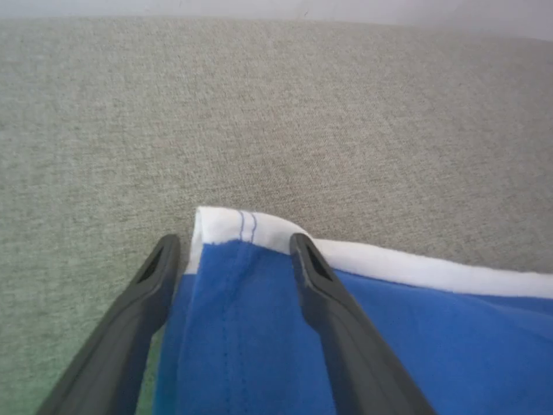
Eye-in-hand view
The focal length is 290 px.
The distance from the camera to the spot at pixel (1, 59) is 14 cm.
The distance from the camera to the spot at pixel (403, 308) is 13 cm.
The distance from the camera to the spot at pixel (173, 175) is 13 cm.
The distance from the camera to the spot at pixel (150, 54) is 17 cm.
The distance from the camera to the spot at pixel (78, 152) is 12 cm.
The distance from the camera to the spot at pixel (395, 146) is 18 cm.
